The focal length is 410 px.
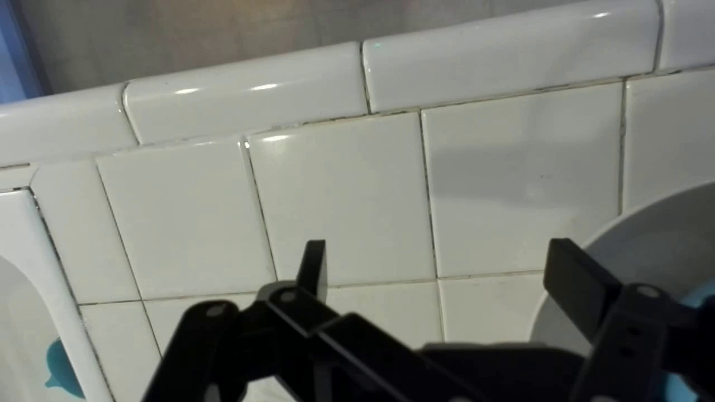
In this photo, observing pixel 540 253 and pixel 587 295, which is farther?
pixel 540 253

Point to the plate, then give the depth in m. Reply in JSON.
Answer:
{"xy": [653, 240], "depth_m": 0.230}

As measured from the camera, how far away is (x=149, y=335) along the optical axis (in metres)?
0.32

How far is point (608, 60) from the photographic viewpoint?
221 millimetres

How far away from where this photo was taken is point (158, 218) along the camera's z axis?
0.949 ft

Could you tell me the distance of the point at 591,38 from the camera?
0.717ft

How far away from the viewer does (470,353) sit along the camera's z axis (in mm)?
95

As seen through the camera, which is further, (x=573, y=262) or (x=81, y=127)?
(x=81, y=127)

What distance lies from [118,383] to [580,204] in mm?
380

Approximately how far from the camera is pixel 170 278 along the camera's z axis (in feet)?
1.00

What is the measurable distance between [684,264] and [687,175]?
0.05 m

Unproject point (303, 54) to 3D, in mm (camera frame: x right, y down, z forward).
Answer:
(-34, -90, 247)

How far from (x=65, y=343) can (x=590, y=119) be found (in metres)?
0.42

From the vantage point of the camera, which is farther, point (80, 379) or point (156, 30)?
point (156, 30)

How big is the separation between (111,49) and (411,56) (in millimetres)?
1335

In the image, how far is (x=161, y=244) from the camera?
296 mm

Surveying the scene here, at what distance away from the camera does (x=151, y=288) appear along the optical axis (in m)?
0.31

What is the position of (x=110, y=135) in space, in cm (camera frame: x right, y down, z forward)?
(-16.7, -4.6, 27.3)
